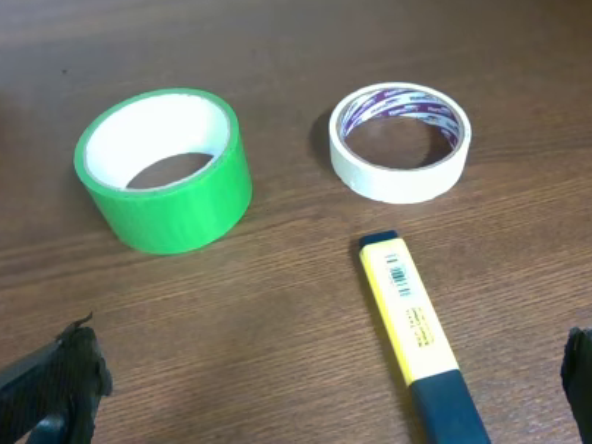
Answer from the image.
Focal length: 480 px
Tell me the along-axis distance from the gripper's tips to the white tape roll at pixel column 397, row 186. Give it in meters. The white tape roll at pixel column 397, row 186 is 0.183 m ahead.
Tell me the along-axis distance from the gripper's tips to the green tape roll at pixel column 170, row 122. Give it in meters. The green tape roll at pixel column 170, row 122 is 0.215 m ahead.
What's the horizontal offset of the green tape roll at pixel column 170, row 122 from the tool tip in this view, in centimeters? It comes to 10.6 cm left.
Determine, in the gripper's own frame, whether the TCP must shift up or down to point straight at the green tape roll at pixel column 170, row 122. For pointing at the green tape roll at pixel column 170, row 122, the required vertical shift in the gripper frame is down.
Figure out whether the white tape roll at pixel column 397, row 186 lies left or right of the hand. right
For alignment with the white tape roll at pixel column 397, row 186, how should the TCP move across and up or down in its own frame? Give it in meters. To center the white tape roll at pixel column 397, row 186 on the tool axis, the gripper moves 0.035 m right and 0.050 m down.
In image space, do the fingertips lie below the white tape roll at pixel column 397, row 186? Yes.
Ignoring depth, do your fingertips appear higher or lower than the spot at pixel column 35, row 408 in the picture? In the picture, the fingertips appear higher than the spot at pixel column 35, row 408.
